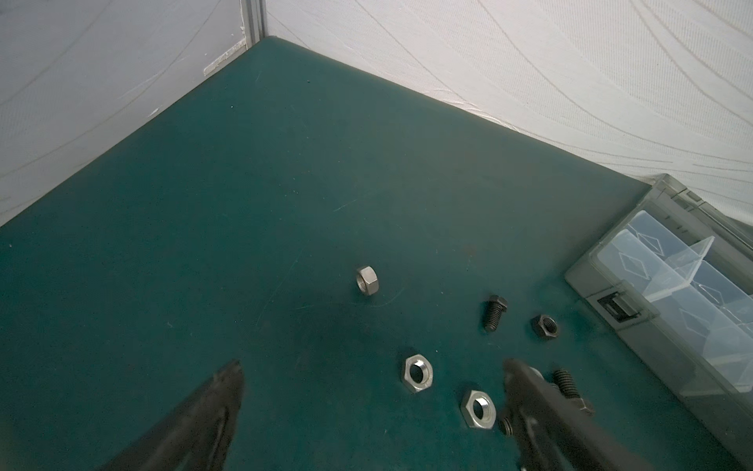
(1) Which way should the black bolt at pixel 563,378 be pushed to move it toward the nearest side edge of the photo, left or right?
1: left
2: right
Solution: 2
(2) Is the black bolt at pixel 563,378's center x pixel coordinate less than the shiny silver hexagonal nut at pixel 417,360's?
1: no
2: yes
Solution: 1
